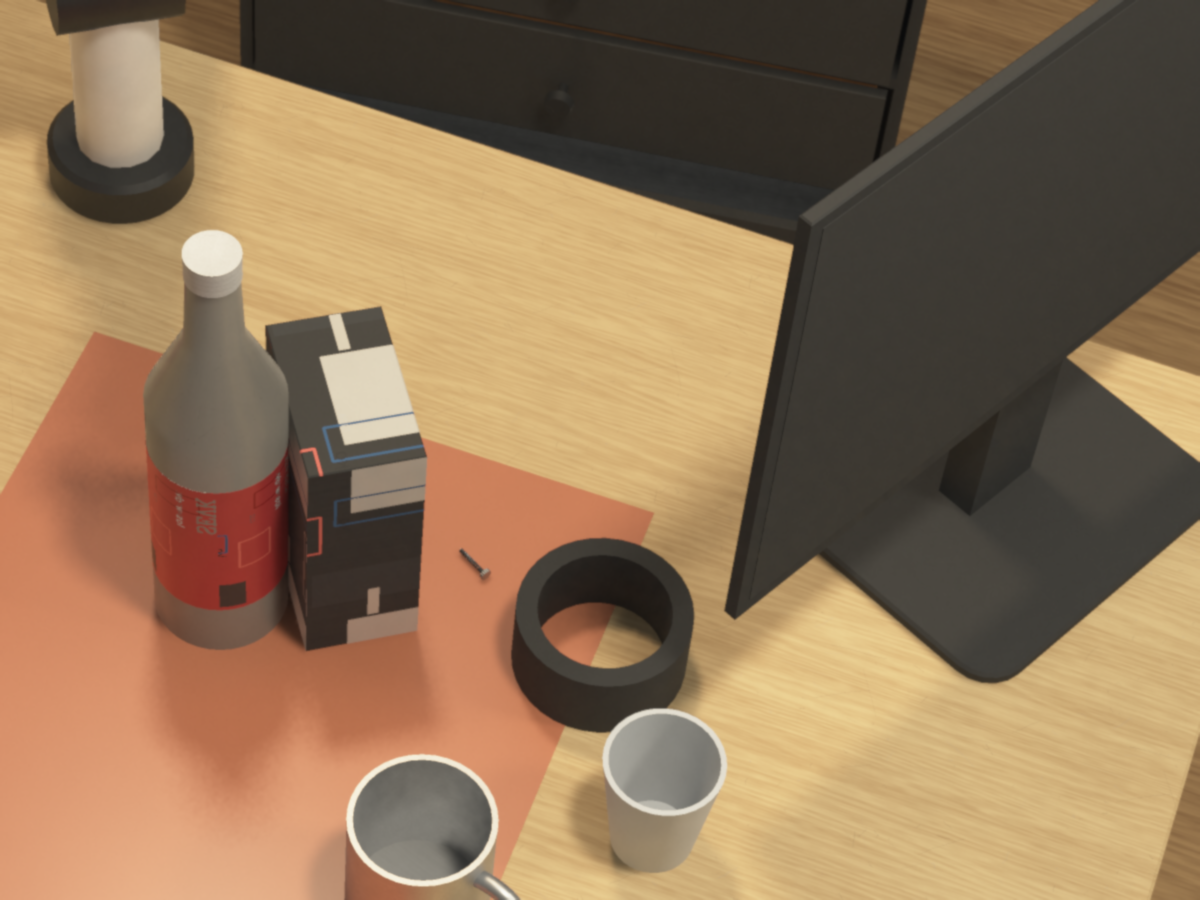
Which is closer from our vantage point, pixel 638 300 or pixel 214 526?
pixel 214 526

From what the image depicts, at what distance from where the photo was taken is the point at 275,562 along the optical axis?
181.6 centimetres

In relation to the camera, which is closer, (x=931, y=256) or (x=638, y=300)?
(x=931, y=256)

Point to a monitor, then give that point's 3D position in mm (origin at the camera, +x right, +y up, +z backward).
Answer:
(977, 346), at (199, 55, -1733)

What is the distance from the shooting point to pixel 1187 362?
3.172 m

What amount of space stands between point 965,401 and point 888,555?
6.73 inches

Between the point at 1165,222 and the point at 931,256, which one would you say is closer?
the point at 931,256

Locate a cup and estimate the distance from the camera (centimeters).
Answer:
(660,779), 179.9 centimeters

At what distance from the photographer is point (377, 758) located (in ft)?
5.970

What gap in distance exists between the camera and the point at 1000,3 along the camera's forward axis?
3447mm

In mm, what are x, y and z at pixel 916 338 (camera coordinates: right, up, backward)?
(160, 56, -1660)

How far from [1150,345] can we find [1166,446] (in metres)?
1.218

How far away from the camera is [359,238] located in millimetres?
2045

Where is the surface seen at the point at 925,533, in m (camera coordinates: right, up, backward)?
(0.191, -0.049, -1.929)

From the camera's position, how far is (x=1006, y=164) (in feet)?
5.247

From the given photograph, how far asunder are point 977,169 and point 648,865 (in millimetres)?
442

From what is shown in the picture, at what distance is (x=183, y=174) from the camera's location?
203.3cm

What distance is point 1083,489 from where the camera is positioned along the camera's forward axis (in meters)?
1.958

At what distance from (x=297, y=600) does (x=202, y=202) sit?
321mm
